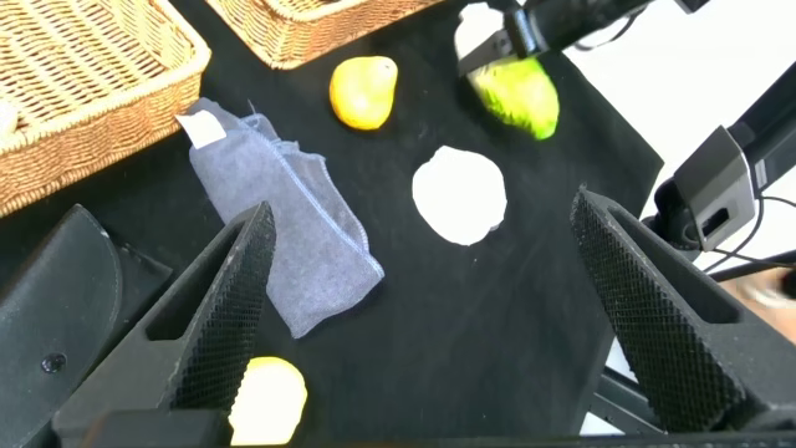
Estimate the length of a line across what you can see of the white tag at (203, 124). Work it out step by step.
Real size ≈ 2.4 cm
Edge pixels: (188, 134), (214, 117)
Size in the image = √((214 − 188)² + (134 − 117)²) = 31 px
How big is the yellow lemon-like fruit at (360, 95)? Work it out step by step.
Real size ≈ 6.9 cm
Edge pixels: (355, 127), (367, 57)
Size in the image = √((367 − 355)² + (127 − 57)²) = 71 px
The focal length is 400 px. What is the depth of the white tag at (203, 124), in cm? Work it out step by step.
Distance = focal length × real size / size in the image = 400 × 2.4 / 31 = 31.0 cm
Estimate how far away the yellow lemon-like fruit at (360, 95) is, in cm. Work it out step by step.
Distance = focal length × real size / size in the image = 400 × 6.9 / 71 = 38.9 cm
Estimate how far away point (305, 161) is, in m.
0.370
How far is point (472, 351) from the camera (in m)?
0.374
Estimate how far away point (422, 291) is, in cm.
37.7
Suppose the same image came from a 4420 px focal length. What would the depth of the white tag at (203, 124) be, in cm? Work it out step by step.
Distance = focal length × real size / size in the image = 4420 × 2.4 / 31 = 342.2 cm
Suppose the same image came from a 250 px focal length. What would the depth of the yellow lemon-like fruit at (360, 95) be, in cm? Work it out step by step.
Distance = focal length × real size / size in the image = 250 × 6.9 / 71 = 24.3 cm
